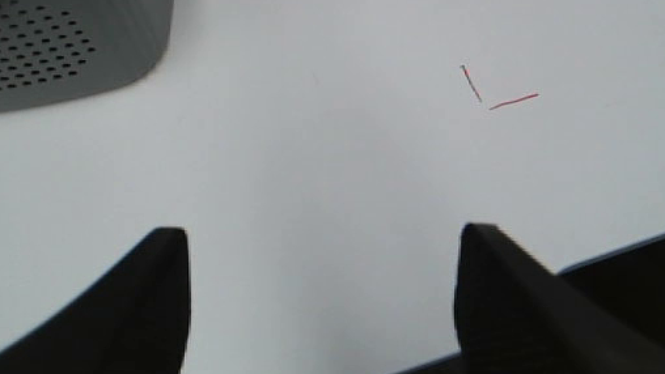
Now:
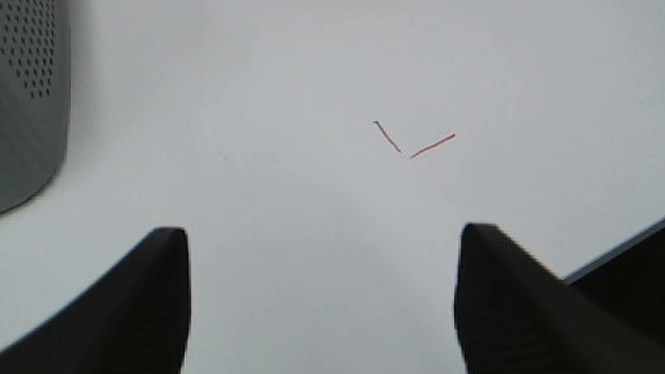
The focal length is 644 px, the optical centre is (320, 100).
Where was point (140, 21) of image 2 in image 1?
out of view
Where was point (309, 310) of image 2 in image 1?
[375, 232]
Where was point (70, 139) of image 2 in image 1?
[172, 27]
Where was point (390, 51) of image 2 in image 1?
out of view
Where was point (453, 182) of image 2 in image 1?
[528, 140]
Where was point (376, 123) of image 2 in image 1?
[462, 67]
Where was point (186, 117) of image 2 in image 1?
[282, 26]
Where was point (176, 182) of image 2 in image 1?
[267, 89]
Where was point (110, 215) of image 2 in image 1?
[205, 109]
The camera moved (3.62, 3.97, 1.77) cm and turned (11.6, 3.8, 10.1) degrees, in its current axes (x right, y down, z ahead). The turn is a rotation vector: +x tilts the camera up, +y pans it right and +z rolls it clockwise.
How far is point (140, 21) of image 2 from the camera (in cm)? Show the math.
Same point in image 1: out of view, so can't triangulate
Depth by eye: about 55.1 cm
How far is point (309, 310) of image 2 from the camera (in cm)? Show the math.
Same point in image 1: (375, 232)
Lens distortion: small
With the camera's turn undone = (375, 232) rotated by (-11.6, -3.8, -10.1) degrees = (370, 365)
Disparity in x = 370 - 309 = 61 px
Pixels from centre = 370 - 320 = 50 px
Depth = (focal length * move right - pixels from centre * move ahead) / disparity = (644 * 3.62 - 50 * 1.77) / 61 = (2331.28 - 88.5) / 61 = 2242.78 / 61 = 36.8 cm
